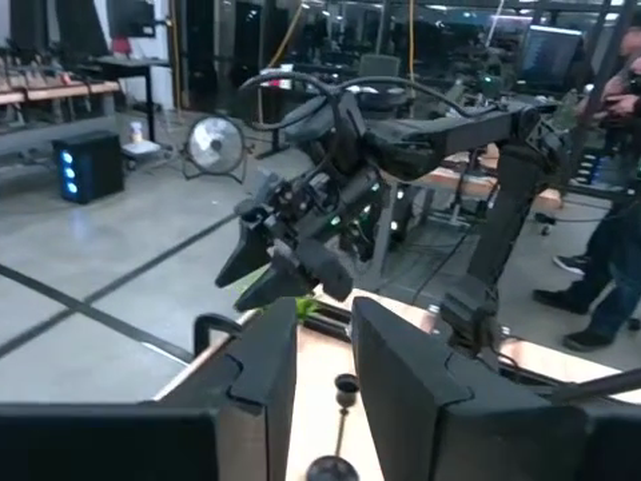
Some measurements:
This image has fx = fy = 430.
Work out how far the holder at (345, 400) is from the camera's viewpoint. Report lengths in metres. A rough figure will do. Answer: 0.5
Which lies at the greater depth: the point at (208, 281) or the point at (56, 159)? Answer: point at (56, 159)
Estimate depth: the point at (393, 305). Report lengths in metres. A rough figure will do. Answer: 1.0
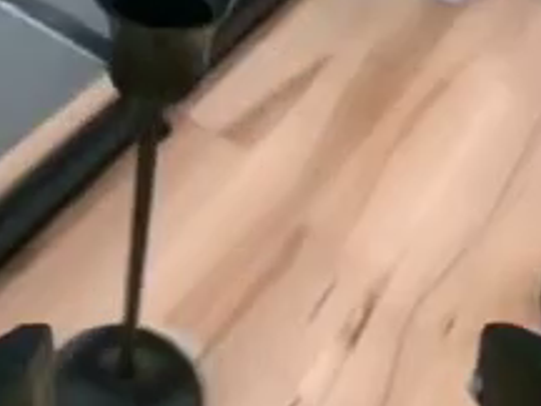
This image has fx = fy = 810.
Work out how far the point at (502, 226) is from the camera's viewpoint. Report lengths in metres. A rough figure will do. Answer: 0.5
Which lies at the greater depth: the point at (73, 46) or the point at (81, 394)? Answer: point at (73, 46)
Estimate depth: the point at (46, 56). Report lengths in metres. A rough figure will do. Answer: 1.8
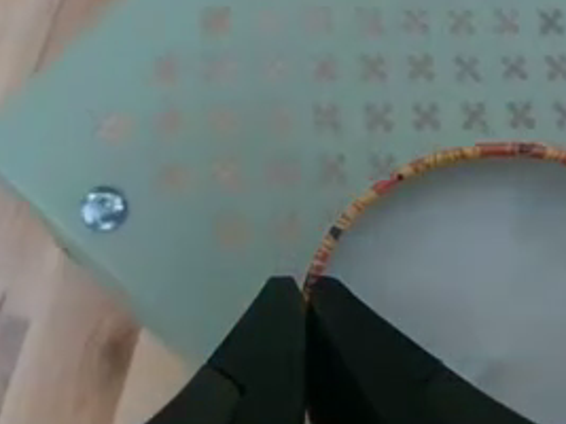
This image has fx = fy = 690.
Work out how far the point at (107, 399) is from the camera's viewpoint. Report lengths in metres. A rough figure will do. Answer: 0.3
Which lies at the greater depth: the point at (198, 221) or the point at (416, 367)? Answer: point at (198, 221)
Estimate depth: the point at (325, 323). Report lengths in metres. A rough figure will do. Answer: 0.1
